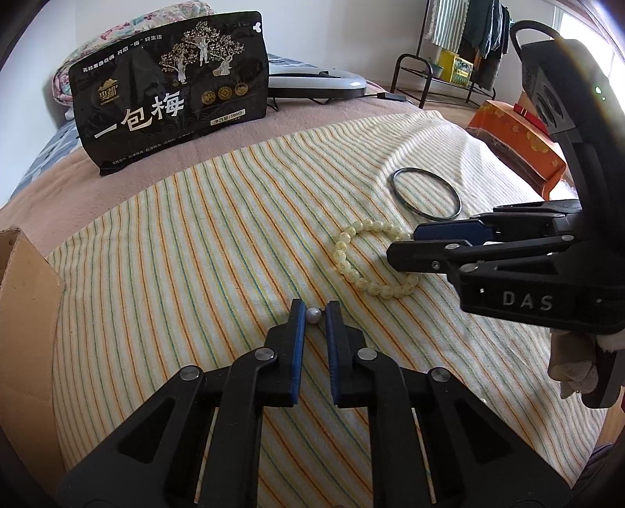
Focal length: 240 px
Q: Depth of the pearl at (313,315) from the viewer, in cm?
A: 11.8
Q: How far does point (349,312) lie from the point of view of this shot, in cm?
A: 12.6
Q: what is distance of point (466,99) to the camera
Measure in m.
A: 2.085
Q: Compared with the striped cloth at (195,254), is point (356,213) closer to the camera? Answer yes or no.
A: No
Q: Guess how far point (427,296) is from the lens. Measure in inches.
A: 5.3
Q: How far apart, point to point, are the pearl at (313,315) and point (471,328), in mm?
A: 102
